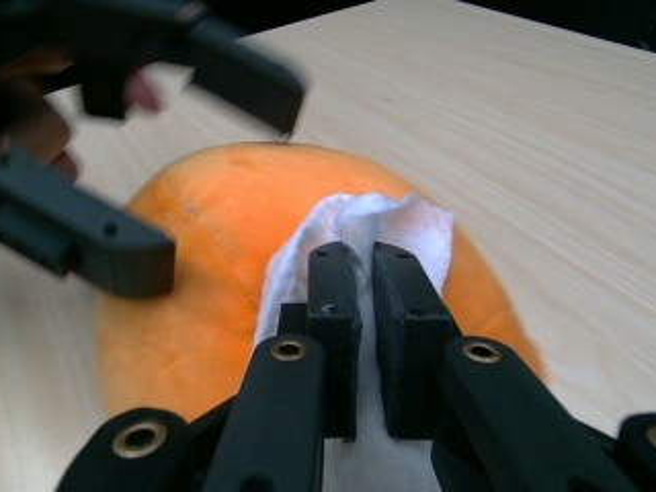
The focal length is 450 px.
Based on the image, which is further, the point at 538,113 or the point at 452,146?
the point at 538,113

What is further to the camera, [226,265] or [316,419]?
[226,265]

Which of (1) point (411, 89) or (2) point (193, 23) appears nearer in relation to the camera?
(2) point (193, 23)

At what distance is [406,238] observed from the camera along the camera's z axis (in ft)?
0.385

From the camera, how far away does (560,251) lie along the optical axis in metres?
0.244

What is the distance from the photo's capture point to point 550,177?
0.294 metres

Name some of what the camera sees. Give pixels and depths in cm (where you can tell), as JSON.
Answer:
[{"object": "crumpled white wipe", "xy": [361, 216], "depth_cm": 10.7}, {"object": "round orange fruit", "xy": [195, 236]}]

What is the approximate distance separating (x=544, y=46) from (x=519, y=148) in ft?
0.687

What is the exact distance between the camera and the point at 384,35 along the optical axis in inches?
19.70

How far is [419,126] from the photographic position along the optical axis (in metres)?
0.348

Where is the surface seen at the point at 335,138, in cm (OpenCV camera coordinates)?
(0.5, -8.2, 33.8)

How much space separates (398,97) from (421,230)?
297mm

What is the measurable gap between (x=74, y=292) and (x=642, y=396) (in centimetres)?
27.0

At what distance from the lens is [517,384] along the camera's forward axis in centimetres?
6.1

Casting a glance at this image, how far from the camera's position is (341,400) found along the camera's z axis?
7.6 centimetres

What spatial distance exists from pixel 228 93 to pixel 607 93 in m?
0.359

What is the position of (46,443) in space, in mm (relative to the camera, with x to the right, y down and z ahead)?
(-113, 80, 174)

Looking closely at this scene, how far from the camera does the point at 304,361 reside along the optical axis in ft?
0.216
